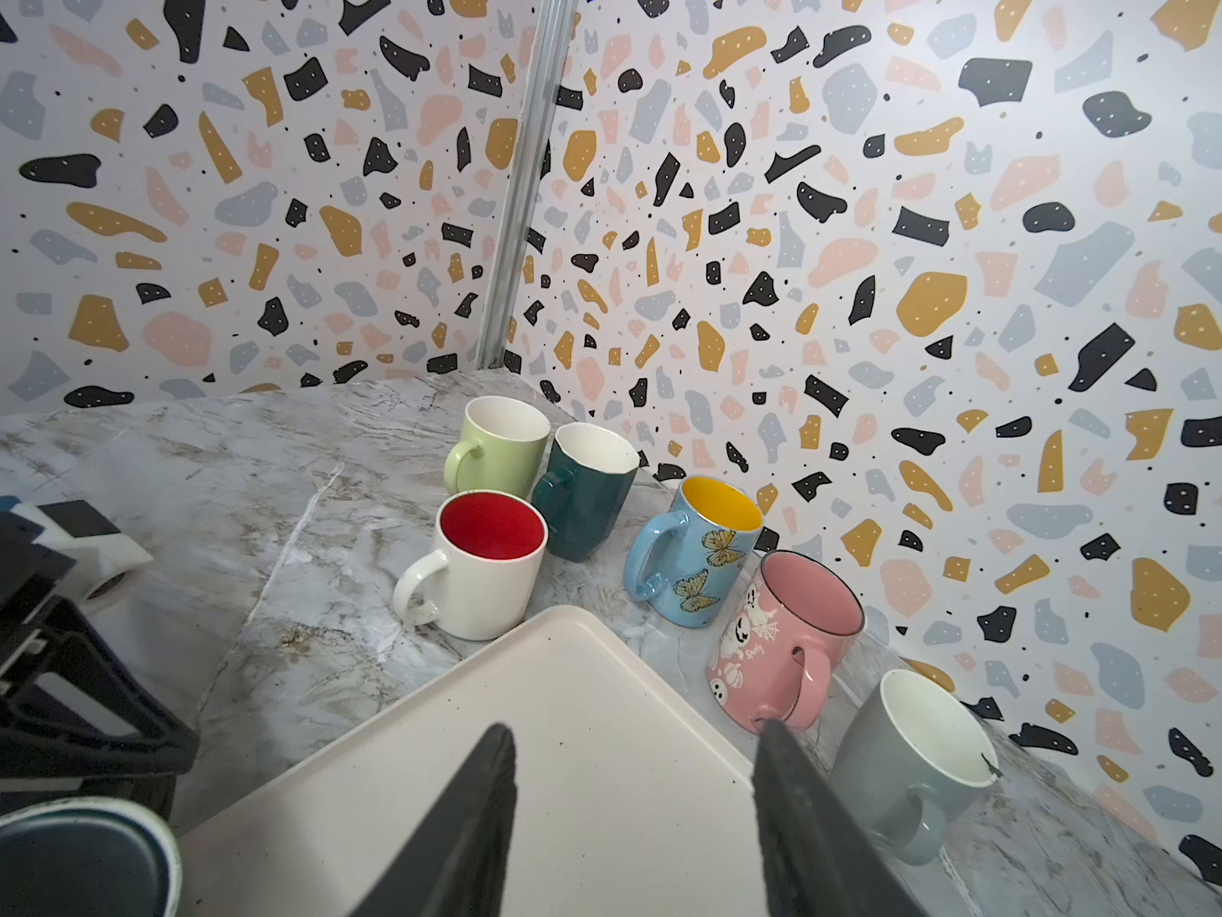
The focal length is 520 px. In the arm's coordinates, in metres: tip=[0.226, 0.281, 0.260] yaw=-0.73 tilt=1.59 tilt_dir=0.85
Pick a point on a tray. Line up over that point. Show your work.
Tray: pixel (635, 810)
Where the gripper would land: below the image
Error right in the image ≈ 0.079 m
Error up in the image ≈ 0.146 m
Image right, in the arm's axes = (cos(yaw), sin(yaw)) = (cos(-0.73), sin(-0.73)) = (0.745, -0.667)
Image up, in the arm's axes = (-sin(yaw), cos(yaw)) = (0.667, 0.745)
Move = error right · image right + error up · image up = 0.079 · (0.745, -0.667) + 0.146 · (0.667, 0.745) = (0.156, 0.056) m
New position = tip + move = (0.226, 0.281) + (0.156, 0.056) = (0.382, 0.337) m
Length of the move = √(0.156² + 0.056²) = 0.166 m
Lined up before the move (within 0.02 m)? 0.166 ≥ 0.02, so no
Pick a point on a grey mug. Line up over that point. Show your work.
Grey mug: pixel (915, 769)
Where the gripper would land: below the image
Error right in the image ≈ 0.241 m
Error up in the image ≈ 0.150 m
Image right, in the arm's axes = (cos(yaw), sin(yaw)) = (cos(-0.73), sin(-0.73)) = (0.745, -0.667)
Image up, in the arm's axes = (-sin(yaw), cos(yaw)) = (0.667, 0.745)
Move = error right · image right + error up · image up = 0.241 · (0.745, -0.667) + 0.150 · (0.667, 0.745) = (0.280, -0.049) m
New position = tip + move = (0.226, 0.281) + (0.280, -0.049) = (0.506, 0.232) m
Length of the move = √(0.280² + (-0.049)²) = 0.284 m
Lined up before the move (within 0.02 m)? 0.284 ≥ 0.02, so no
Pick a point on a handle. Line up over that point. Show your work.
Handle: pixel (644, 584)
Where the gripper would land: below the image
Error right in the image ≈ 0.080 m
Error up in the image ≈ 0.323 m
Image right, in the arm's axes = (cos(yaw), sin(yaw)) = (cos(-0.73), sin(-0.73)) = (0.745, -0.667)
Image up, in the arm's axes = (-sin(yaw), cos(yaw)) = (0.667, 0.745)
Move = error right · image right + error up · image up = 0.080 · (0.745, -0.667) + 0.323 · (0.667, 0.745) = (0.275, 0.187) m
New position = tip + move = (0.226, 0.281) + (0.275, 0.187) = (0.501, 0.468) m
Length of the move = √(0.275² + 0.187²) = 0.333 m
Lined up before the move (within 0.02 m)? 0.333 ≥ 0.02, so no
